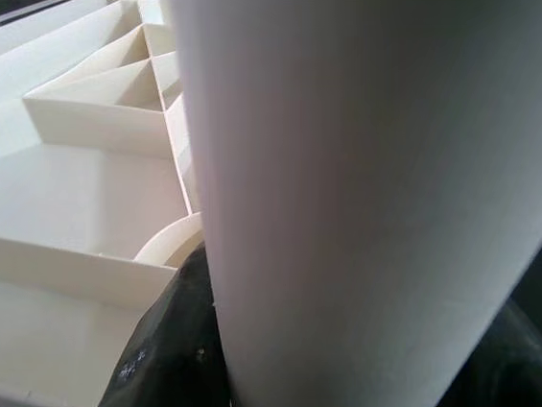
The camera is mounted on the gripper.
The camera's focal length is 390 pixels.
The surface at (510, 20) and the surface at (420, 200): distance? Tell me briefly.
Roughly 0.8 inches in a straight line.

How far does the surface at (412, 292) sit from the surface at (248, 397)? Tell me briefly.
Close to 1.2 inches.

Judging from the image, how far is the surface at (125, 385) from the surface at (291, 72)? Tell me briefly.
About 1.9 inches, straight-line.

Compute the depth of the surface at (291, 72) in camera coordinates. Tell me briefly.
Somewhere near 1.7 inches.

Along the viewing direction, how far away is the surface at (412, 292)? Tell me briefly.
The camera is 2.2 inches from the surface at (412, 292).

